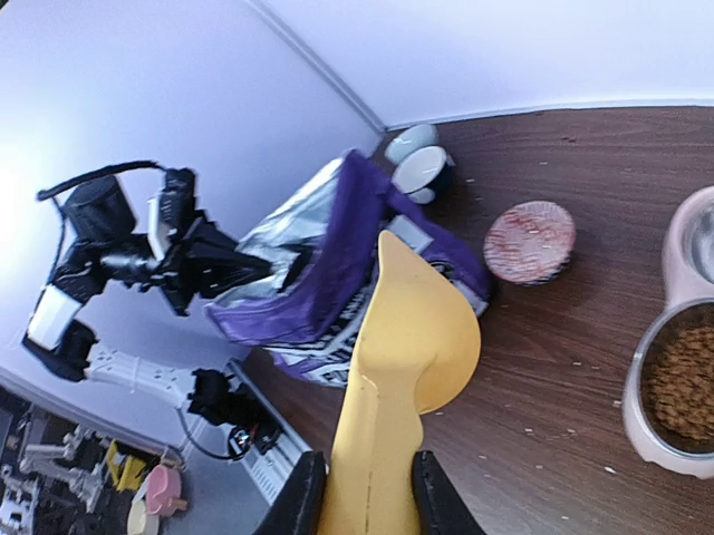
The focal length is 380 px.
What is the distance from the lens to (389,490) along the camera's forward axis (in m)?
0.073

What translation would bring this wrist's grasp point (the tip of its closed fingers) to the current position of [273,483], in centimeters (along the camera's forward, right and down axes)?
(46.2, -15.2, 31.3)

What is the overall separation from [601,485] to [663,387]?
0.371ft

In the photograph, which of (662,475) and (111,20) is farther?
(111,20)

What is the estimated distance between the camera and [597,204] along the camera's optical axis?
1.450ft

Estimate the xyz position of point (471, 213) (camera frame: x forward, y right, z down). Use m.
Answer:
(0.597, 0.177, -0.084)

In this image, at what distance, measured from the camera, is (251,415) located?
66.0 cm

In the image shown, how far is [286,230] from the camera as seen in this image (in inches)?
13.21

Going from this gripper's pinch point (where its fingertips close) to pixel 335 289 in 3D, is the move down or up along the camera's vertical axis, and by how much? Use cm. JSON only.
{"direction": "up", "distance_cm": 3.5}

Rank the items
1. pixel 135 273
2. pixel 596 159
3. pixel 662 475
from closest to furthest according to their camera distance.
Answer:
pixel 662 475 < pixel 135 273 < pixel 596 159

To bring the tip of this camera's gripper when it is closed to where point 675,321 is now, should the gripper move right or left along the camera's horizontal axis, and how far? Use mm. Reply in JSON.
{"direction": "right", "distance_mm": 280}

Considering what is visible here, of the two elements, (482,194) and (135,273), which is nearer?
(135,273)

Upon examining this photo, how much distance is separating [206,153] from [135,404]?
59.4cm

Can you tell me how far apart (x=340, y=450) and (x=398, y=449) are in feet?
0.046

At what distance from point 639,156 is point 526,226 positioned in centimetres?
20.9

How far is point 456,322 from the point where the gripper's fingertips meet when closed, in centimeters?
6.1

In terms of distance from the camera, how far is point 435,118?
33.20 inches

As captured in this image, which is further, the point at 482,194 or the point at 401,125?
the point at 401,125

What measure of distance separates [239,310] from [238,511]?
1.619 feet

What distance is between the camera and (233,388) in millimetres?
793

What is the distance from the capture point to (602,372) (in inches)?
13.22

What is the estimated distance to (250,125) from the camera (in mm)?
795

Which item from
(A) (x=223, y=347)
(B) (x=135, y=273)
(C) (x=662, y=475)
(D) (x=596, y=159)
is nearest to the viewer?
(C) (x=662, y=475)

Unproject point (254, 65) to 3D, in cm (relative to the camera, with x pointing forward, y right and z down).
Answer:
(77.2, -25.1, -46.4)

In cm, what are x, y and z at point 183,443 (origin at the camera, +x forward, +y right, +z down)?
(80.3, -44.8, 44.6)

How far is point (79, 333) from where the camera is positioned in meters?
0.499

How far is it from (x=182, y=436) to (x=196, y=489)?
0.164 meters
